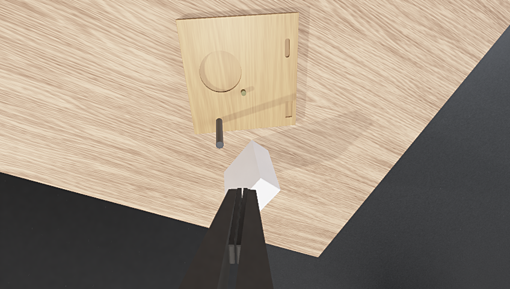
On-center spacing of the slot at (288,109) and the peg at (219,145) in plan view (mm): 93
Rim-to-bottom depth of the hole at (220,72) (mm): 5
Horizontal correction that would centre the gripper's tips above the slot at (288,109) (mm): 95
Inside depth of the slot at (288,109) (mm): 3
